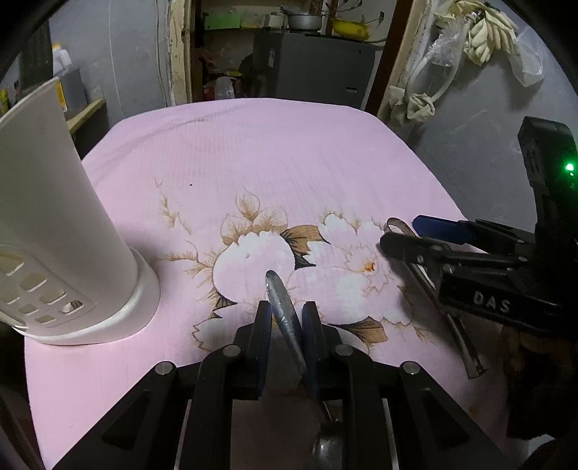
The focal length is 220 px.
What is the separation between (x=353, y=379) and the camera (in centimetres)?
6.1

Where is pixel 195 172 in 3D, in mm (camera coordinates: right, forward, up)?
(-79, 175, 70)

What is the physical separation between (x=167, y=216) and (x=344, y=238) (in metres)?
0.133

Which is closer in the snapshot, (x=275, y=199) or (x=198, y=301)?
(x=198, y=301)

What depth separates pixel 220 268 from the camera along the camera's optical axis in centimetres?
13.4

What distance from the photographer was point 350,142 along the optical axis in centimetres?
24.6

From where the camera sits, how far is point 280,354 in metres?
0.110

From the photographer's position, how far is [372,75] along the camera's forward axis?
2.626 ft

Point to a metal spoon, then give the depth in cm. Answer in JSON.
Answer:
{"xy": [285, 310], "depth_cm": 11.5}

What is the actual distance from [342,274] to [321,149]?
0.150 m

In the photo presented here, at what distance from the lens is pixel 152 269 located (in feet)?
0.424

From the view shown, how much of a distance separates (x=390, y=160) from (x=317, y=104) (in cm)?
16.5

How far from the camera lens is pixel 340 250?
15.2 centimetres

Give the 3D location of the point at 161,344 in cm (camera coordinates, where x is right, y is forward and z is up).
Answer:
(-7.1, 10.5, -5.3)

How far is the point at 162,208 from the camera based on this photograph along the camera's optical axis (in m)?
0.151

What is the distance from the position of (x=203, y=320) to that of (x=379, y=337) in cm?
10.4

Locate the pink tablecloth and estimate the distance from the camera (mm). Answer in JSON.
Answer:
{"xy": [289, 163], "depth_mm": 199}

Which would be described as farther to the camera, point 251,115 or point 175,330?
point 251,115

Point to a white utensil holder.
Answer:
(65, 224)
